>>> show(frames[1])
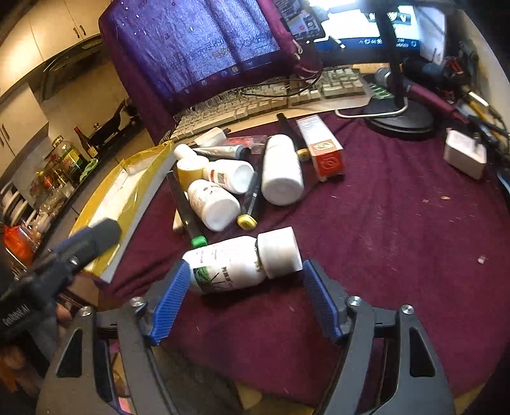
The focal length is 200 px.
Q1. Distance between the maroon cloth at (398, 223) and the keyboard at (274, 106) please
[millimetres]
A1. About 285 mm

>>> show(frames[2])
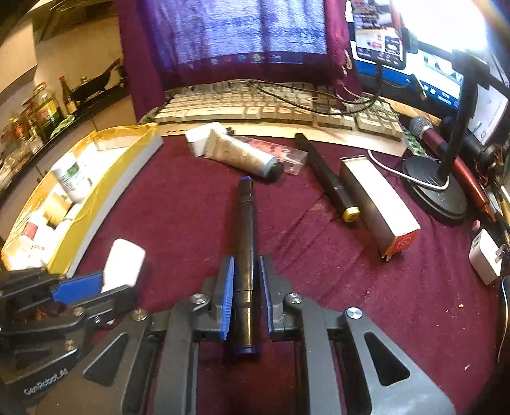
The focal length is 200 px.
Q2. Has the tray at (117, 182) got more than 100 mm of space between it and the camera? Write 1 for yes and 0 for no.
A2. 1

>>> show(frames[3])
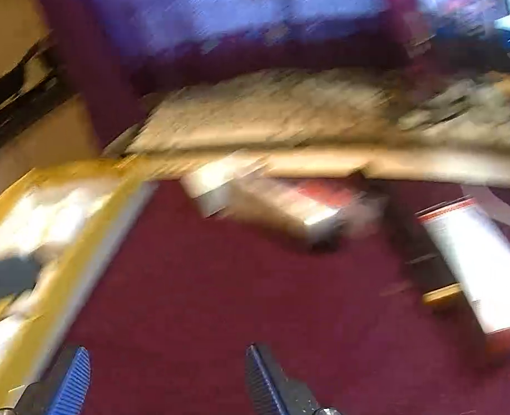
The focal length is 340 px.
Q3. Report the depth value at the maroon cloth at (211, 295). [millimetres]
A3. About 213 mm

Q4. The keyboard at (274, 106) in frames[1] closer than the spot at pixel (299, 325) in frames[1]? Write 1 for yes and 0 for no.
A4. 0

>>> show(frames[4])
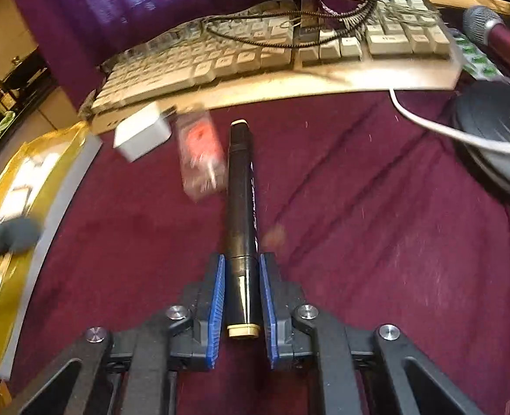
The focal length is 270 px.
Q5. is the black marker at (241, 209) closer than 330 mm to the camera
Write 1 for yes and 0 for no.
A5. 1

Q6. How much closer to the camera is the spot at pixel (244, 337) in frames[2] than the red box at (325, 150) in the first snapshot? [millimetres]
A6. 67 mm

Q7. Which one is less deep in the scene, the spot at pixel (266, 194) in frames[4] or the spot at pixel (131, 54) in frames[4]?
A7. The spot at pixel (266, 194) in frames[4]

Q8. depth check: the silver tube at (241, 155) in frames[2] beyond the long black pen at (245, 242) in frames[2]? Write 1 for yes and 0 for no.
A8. 1

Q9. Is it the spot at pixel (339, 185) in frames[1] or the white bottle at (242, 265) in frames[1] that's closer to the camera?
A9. The white bottle at (242, 265) in frames[1]

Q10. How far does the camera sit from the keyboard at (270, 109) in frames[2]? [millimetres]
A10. About 257 mm

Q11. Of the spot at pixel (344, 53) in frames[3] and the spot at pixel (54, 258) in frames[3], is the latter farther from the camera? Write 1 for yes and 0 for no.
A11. 0

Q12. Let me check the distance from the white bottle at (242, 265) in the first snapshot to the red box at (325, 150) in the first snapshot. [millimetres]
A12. About 116 mm

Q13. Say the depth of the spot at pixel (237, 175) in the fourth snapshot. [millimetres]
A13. About 152 mm

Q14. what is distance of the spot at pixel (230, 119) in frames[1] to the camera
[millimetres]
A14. About 349 mm

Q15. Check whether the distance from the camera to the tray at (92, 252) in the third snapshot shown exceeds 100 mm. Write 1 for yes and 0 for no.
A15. 1

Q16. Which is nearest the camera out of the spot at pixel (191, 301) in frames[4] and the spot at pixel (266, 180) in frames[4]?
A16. The spot at pixel (191, 301) in frames[4]

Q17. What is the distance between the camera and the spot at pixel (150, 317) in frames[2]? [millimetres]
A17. About 66 mm

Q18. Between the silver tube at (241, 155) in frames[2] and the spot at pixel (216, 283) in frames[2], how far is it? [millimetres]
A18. About 137 mm

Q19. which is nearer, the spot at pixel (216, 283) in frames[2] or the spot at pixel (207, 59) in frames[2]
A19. The spot at pixel (216, 283) in frames[2]

